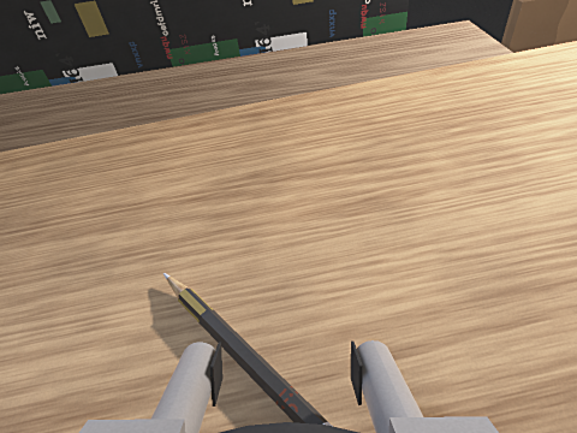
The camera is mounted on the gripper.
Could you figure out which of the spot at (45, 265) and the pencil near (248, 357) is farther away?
the spot at (45, 265)
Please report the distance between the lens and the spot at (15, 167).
about 27 cm
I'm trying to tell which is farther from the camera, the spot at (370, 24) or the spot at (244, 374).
the spot at (370, 24)
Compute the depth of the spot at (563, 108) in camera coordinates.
about 25 cm
